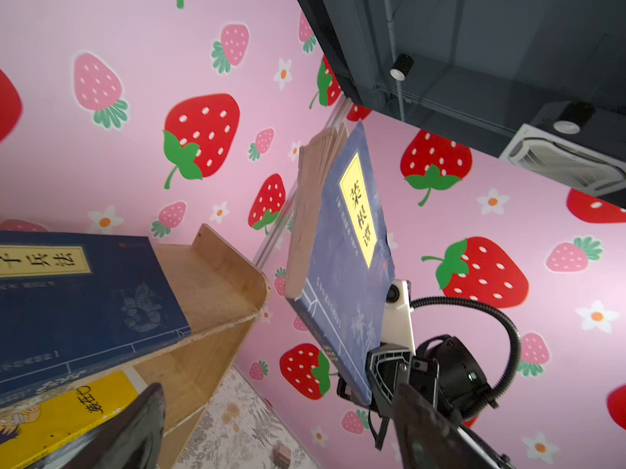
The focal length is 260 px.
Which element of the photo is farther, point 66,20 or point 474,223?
point 474,223

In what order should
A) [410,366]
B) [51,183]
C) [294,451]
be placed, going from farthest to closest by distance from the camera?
[294,451]
[51,183]
[410,366]

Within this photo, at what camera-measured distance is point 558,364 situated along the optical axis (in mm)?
647

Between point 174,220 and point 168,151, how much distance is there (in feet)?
0.514

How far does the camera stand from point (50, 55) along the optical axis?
0.301 meters

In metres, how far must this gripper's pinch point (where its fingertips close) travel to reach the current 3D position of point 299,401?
0.911

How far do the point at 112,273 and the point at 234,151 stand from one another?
0.443 m

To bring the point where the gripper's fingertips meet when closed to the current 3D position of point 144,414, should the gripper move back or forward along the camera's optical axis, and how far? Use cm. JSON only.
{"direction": "back", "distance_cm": 2.1}

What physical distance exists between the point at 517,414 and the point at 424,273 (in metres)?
0.354

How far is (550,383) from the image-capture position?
2.126 feet

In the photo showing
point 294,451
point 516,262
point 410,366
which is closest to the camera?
point 410,366

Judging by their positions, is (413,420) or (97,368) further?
(97,368)

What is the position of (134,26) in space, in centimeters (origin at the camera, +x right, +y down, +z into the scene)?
(-25.8, -28.0, 36.0)

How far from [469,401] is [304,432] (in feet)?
2.347

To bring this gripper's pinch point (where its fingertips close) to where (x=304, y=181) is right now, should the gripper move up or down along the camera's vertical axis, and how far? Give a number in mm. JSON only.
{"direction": "up", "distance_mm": 83}

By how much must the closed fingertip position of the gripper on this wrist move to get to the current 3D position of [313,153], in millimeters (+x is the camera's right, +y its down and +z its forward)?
(12, -100, 70)

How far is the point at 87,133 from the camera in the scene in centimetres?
36.7

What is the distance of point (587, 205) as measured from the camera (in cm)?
65.2

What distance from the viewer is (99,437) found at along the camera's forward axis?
0.059 meters

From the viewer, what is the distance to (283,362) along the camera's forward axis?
906mm

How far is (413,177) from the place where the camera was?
0.792 metres

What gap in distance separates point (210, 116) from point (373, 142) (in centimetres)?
50.8

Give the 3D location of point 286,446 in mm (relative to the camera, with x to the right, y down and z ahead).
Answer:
(-81, 597, 759)

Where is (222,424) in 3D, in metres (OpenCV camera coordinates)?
(-0.256, 0.503, 0.693)

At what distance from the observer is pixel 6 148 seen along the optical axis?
300 millimetres

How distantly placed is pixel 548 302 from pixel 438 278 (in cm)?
21.8
